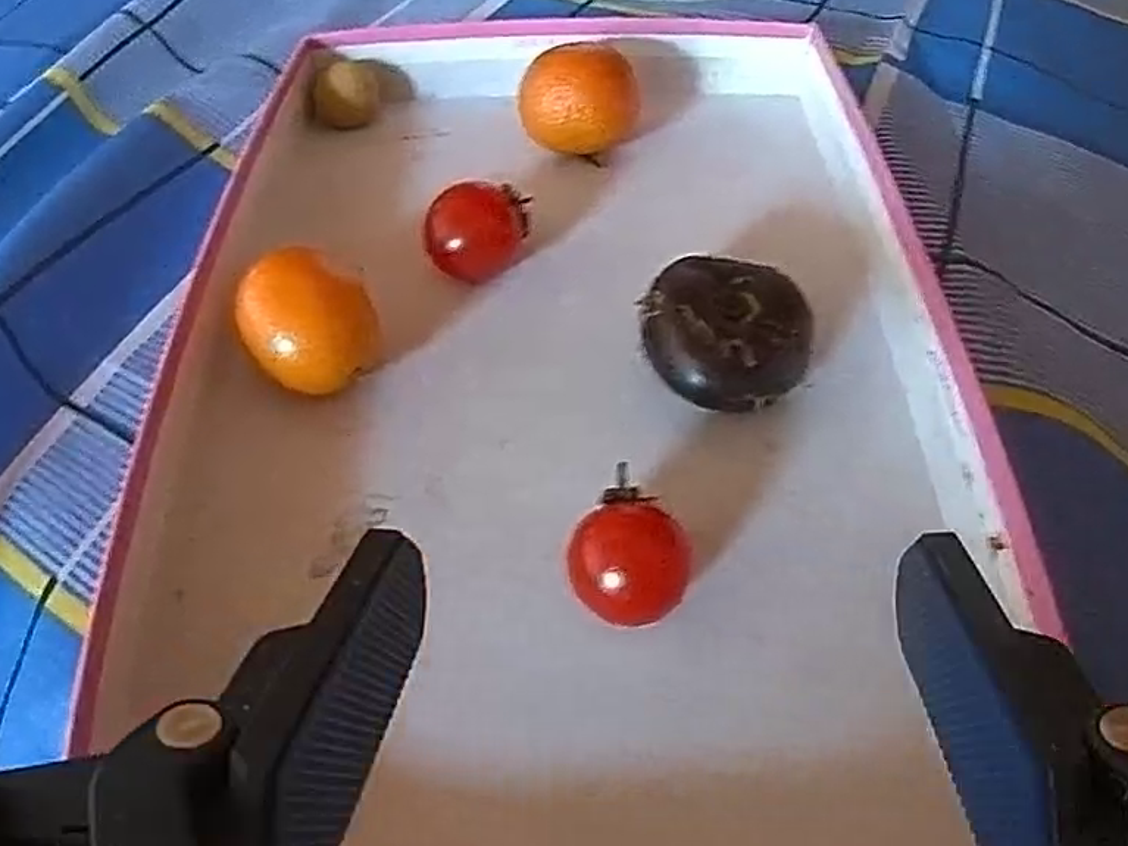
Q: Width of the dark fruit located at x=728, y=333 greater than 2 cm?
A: yep
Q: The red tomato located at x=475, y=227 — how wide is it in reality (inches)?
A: 1.2 in
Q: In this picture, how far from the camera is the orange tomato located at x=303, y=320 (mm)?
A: 206 mm
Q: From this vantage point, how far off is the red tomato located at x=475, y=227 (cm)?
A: 24.5 cm
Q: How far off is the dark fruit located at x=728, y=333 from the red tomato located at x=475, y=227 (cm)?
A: 7.9 cm
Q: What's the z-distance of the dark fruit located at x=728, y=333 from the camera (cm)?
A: 21.4 cm
